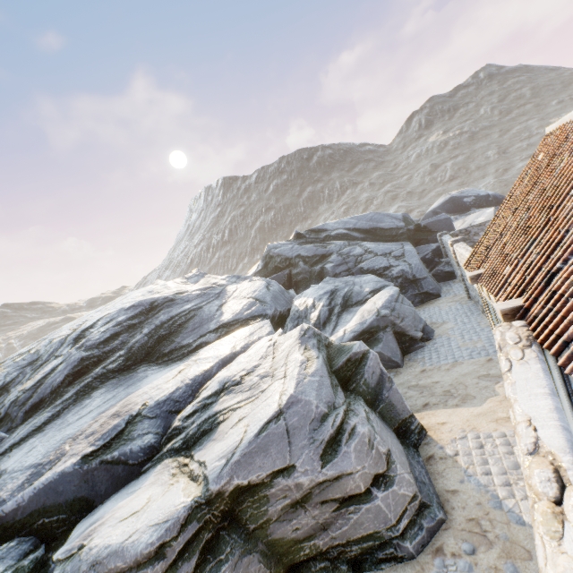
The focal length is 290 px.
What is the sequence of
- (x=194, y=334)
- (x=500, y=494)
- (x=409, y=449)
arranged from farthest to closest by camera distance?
(x=194, y=334)
(x=409, y=449)
(x=500, y=494)

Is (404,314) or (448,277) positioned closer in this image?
(404,314)

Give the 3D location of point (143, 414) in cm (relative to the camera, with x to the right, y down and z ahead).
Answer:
(-397, 357, 797)

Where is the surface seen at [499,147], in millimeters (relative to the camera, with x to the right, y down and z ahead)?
(46016, -30128, 62000)

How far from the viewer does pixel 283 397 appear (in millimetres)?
5328

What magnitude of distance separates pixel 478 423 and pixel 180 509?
22.0ft

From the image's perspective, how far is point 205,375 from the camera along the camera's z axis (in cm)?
904

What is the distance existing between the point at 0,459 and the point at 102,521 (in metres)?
6.40

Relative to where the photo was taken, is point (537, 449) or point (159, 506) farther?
point (159, 506)

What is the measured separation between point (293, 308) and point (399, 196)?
58.6 m

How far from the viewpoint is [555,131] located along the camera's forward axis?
24.4ft

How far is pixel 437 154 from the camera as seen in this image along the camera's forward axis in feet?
247

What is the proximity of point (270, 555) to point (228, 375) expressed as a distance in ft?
11.9

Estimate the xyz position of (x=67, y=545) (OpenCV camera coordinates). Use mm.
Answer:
(-4122, 4880, 5395)

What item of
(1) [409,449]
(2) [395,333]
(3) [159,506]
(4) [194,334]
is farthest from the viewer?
(4) [194,334]

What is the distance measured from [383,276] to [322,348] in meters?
12.0

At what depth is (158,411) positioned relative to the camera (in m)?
8.07

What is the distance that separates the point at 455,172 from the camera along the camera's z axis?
60.9 metres

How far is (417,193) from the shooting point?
2422 inches

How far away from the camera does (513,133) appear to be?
211 ft

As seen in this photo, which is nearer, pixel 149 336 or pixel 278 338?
pixel 278 338

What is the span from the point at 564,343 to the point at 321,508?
416cm

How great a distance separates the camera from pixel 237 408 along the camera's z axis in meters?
6.21
